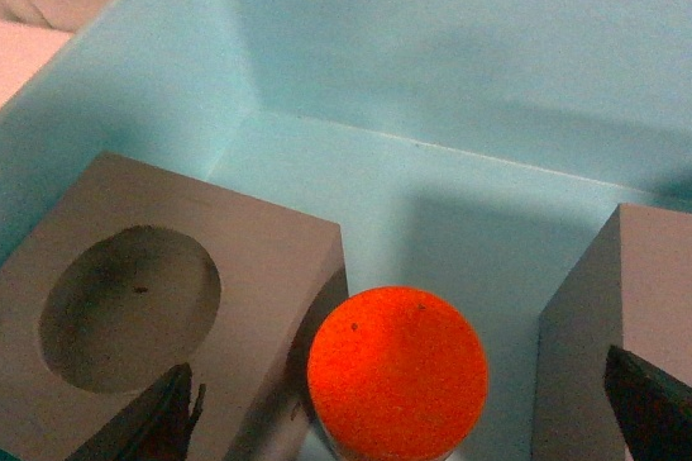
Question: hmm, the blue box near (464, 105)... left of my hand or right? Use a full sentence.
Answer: To center on the blue box near (464, 105), the arm must translate right.

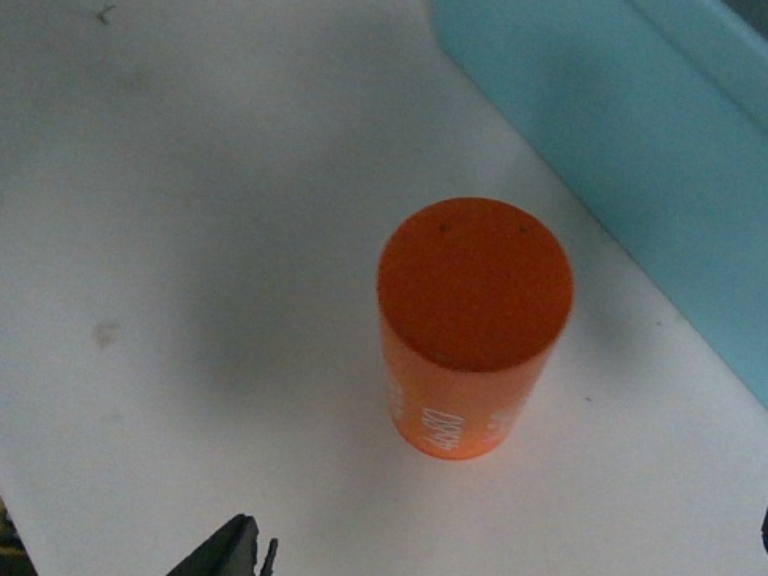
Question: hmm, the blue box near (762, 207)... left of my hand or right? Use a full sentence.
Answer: To center on the blue box near (762, 207), the arm must translate right.

